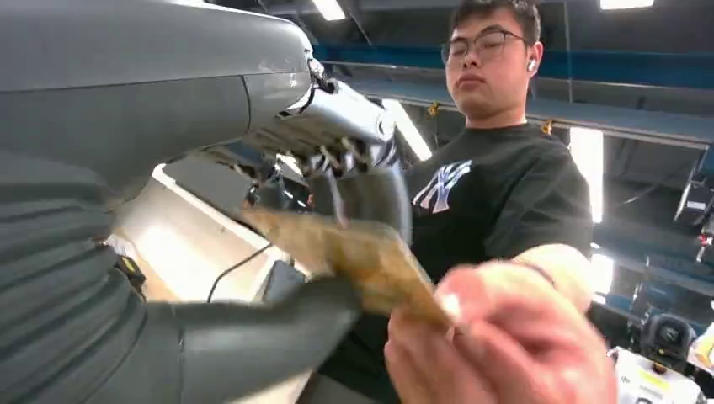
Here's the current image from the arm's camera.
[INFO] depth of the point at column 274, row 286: 0.502 m
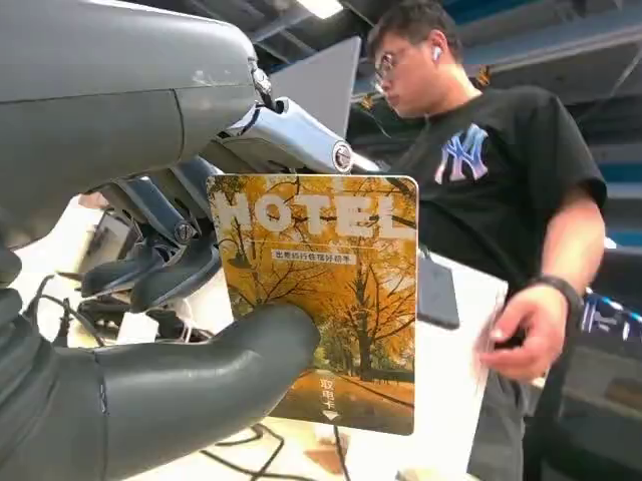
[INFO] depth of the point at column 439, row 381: 0.501 m
